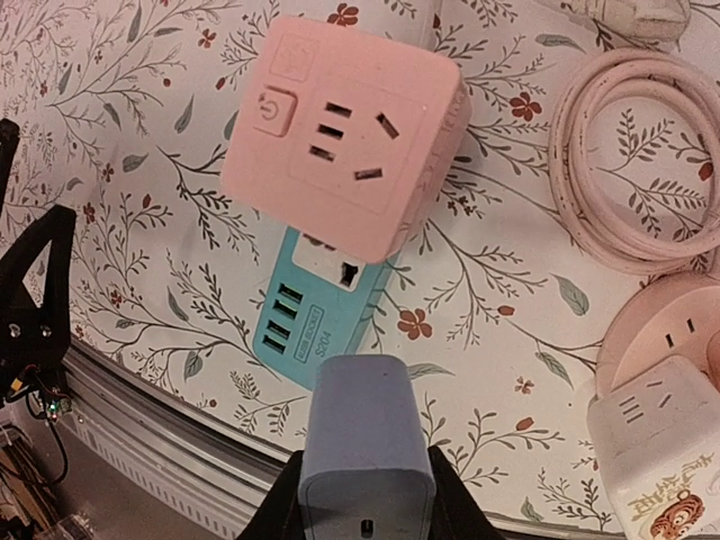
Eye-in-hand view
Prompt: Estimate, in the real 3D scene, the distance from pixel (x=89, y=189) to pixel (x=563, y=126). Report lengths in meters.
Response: 0.339 m

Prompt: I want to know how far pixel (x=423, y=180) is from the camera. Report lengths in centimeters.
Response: 9.8 cm

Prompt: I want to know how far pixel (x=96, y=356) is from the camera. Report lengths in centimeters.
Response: 30.9 cm

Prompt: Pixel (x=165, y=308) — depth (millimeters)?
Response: 256 mm

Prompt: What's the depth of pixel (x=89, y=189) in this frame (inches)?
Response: 10.3 in

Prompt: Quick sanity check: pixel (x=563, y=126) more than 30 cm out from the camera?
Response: Nope

